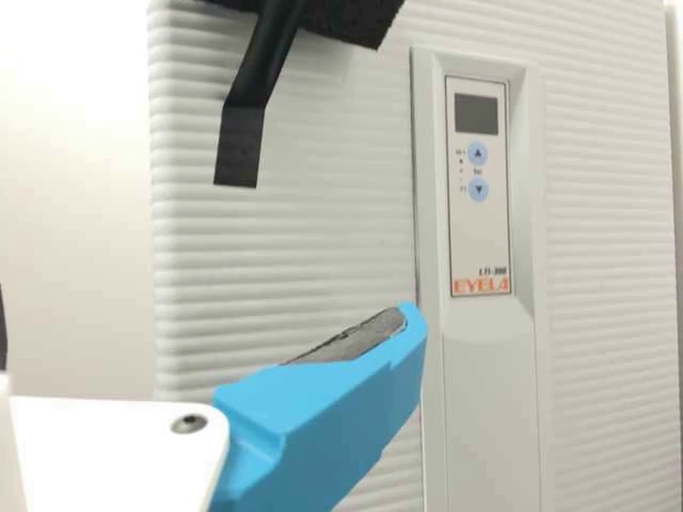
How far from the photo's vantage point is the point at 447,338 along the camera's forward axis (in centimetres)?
30.6

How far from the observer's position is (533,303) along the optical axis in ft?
1.093

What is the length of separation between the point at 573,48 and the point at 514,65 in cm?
5.9

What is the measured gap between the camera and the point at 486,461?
0.314m

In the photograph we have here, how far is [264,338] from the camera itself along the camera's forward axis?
264 millimetres

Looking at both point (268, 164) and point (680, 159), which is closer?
point (268, 164)

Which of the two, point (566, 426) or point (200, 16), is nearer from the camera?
point (200, 16)

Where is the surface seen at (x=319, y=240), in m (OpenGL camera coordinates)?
(-0.012, 0.009, -0.276)

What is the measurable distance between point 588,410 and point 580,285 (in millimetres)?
91

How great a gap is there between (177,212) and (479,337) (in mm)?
202

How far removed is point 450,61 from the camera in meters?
0.311

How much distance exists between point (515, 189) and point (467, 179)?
0.039 meters

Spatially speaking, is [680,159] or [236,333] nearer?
[236,333]

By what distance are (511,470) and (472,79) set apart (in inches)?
10.27

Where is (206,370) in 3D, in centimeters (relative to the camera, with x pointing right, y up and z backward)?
(-7.1, -6.0, -25.3)

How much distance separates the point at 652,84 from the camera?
387 mm

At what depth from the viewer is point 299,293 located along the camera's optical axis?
0.271 meters

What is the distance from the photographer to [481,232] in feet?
1.060

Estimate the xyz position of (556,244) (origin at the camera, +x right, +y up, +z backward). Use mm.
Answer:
(154, 8, -345)

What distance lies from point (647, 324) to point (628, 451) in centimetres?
9.9

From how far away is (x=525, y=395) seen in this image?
32.8 cm
